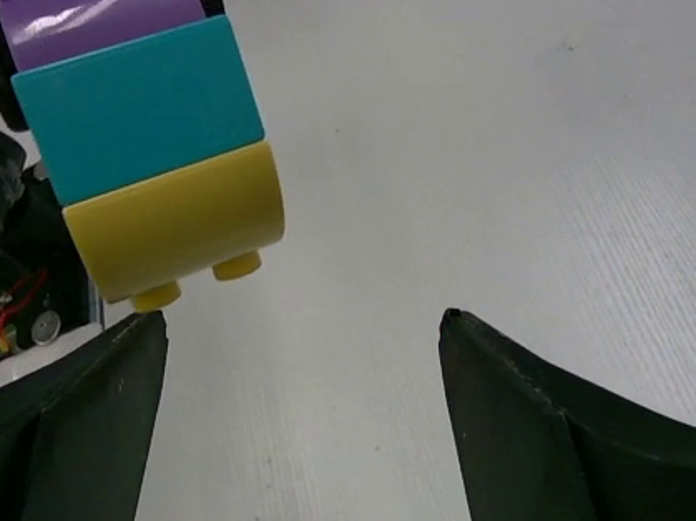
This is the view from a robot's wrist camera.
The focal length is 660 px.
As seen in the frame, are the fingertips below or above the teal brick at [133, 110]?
below

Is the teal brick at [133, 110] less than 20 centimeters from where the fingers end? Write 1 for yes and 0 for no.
1

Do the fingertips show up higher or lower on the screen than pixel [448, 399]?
higher

